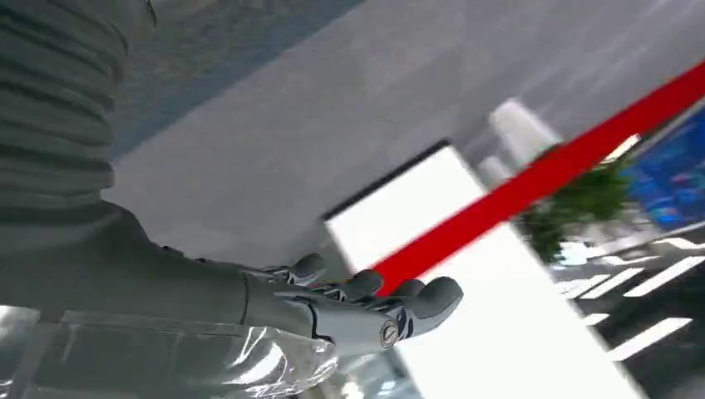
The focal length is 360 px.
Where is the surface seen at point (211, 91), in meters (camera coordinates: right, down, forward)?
(-0.459, -0.361, 1.165)

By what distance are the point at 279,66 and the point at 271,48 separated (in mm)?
89

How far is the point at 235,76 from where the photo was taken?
1.169 m

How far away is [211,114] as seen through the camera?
1.241m

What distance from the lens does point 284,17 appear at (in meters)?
1.093

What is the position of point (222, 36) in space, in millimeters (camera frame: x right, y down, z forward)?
(-375, -477, 1027)

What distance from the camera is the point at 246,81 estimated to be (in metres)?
1.216

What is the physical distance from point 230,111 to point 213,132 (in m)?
0.108

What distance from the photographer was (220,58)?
1085 mm

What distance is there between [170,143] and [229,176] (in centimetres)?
36.6

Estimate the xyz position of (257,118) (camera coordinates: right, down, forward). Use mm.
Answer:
(-369, -323, 1389)

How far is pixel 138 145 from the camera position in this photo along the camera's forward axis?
1.172 m

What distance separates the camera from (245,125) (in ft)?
4.532

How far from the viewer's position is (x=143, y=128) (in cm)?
113.0

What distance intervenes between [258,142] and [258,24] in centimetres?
53.9

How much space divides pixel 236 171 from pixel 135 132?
49.9 centimetres

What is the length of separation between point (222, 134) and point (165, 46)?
425 mm

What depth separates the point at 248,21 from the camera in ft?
3.397
